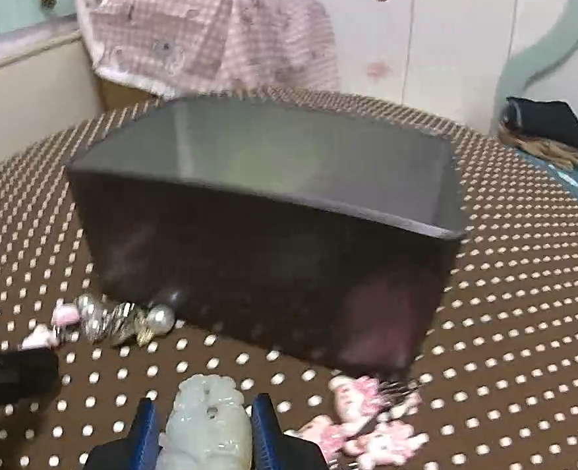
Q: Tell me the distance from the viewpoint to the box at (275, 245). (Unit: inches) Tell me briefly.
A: I'd say 5.1 inches.
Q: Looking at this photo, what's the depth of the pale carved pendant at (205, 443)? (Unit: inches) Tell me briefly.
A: That's 4.2 inches.
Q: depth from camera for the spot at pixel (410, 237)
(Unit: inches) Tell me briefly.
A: I'd say 4.5 inches.
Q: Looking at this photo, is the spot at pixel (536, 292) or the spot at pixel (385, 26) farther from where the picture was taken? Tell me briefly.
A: The spot at pixel (385, 26) is deeper.
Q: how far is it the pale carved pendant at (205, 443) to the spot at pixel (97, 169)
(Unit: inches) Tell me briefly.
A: Around 4.0 inches.
